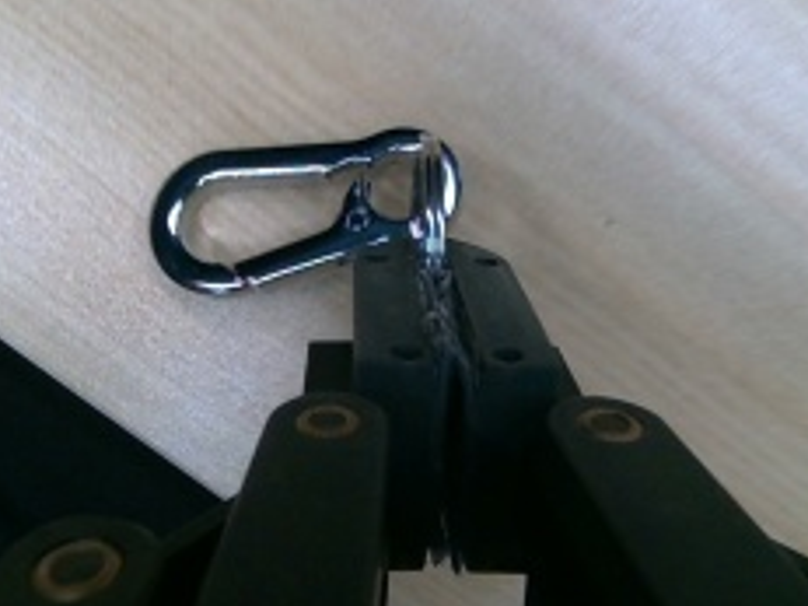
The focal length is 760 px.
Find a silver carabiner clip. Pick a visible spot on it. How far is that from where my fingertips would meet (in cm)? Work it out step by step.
Where the fingertips would meet: pixel (422, 320), depth ≈ 11.2 cm
Silver carabiner clip: pixel (316, 162), depth ≈ 12.0 cm
Forward = object depth - fingertip depth = 12.0 - 11.2 = 0.8 cm
Right of the fingertips ≈ -1.6 cm
Down from the fingertips ≈ -2.4 cm
Straight-line distance = √(forward² + right² + down²) = √(0.8² + (-1.6)² + (-2.4)²) = 3.0 cm
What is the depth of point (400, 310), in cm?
8.7
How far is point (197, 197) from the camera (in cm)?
12.2
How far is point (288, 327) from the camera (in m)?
0.123
